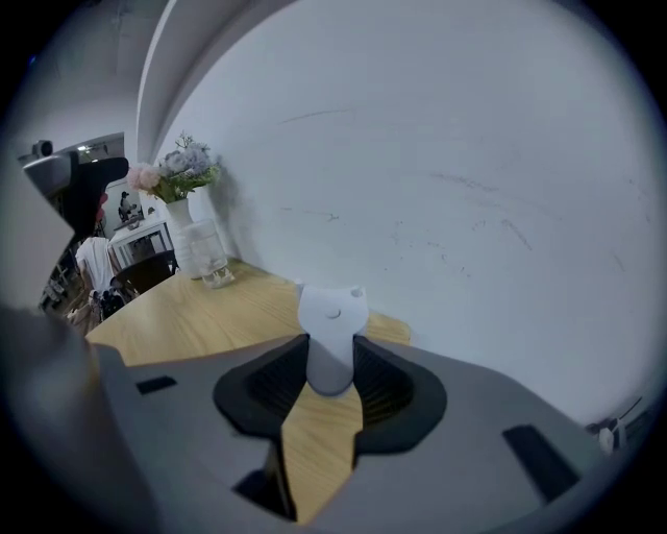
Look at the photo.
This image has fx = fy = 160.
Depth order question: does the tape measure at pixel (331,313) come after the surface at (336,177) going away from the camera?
No
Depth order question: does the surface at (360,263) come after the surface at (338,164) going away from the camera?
Yes
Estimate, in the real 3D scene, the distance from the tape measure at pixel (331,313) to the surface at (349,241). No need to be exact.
14 cm
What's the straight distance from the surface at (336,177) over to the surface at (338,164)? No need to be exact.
2 cm
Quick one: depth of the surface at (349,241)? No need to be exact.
23 cm
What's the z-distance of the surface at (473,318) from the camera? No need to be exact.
18 cm
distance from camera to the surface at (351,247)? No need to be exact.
23 cm
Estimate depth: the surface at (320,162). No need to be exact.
20 cm
